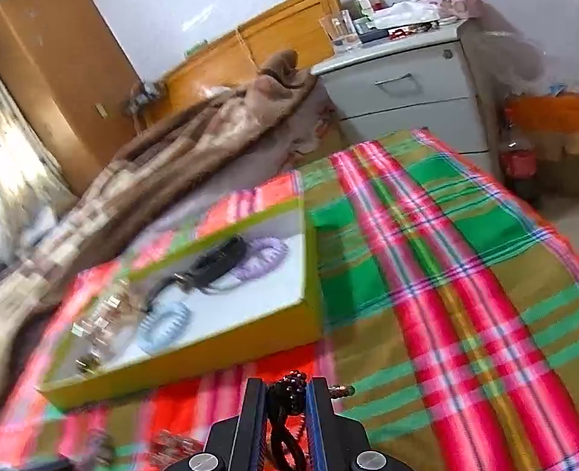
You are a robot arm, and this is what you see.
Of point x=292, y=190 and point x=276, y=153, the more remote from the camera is point x=276, y=153.
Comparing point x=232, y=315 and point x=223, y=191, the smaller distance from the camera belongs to point x=232, y=315.
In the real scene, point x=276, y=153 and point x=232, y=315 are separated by 659 mm, point to point.
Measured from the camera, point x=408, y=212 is 294 mm away.
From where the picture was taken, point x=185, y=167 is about 819 mm away.
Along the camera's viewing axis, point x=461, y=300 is 199 mm out.
